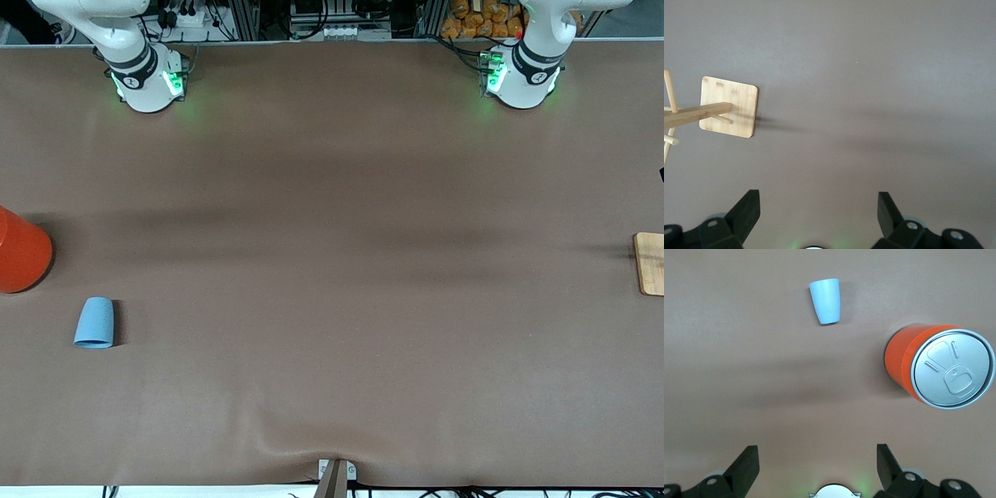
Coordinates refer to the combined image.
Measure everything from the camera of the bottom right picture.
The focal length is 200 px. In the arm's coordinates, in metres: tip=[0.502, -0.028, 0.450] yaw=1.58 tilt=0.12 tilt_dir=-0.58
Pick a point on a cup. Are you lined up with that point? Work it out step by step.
Cup: at (825, 300)
Going straight down, the gripper lands at: (836, 361)
Offset right in the picture ≈ -0.023 m
Offset up in the picture ≈ 0.168 m
Picture right, in the arm's axes = (cos(yaw), sin(yaw)) = (cos(1.58), sin(1.58)) = (-0.009, 1.000)
Picture up, in the arm's axes = (-sin(yaw), cos(yaw)) = (-1.000, -0.009)
Move = offset right × picture right + offset up × picture up = -0.023 × (-0.009, 1.000) + 0.168 × (-1.000, -0.009) = (-0.168, -0.025) m
Target = tip + move = (0.502, -0.028) + (-0.168, -0.025) = (0.334, -0.053) m
Length of the move = √((-0.168)² + (-0.025)²) = 0.170 m
Lined up (within 0.02 m)? 0.170 ≥ 0.02, so no
